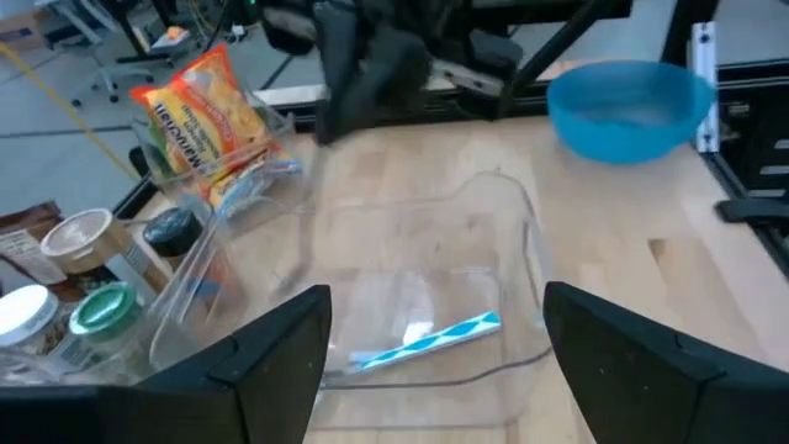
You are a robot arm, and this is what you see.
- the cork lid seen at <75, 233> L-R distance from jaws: left by 288 mm
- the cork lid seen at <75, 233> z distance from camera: 340 mm
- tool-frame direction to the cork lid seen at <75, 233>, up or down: down
